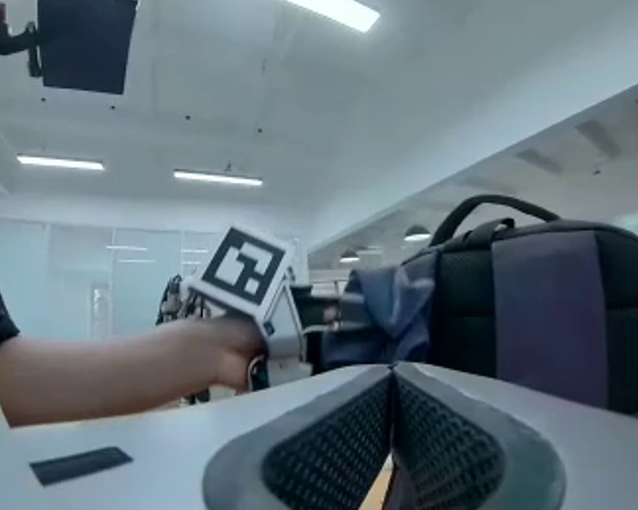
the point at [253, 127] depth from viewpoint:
4.22 meters
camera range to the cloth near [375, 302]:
0.27 meters
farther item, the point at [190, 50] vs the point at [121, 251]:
The point at [121, 251]
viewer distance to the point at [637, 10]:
0.82 meters
